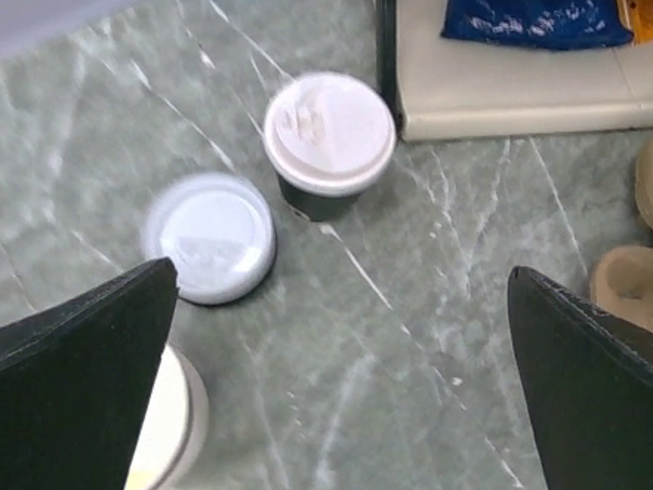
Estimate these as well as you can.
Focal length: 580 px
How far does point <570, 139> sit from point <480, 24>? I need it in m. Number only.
0.140

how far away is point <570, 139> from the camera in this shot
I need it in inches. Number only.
21.1

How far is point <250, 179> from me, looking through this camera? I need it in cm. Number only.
49.6

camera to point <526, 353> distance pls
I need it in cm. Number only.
13.3

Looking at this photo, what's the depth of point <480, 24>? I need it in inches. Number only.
20.3

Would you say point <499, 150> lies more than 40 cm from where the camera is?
yes

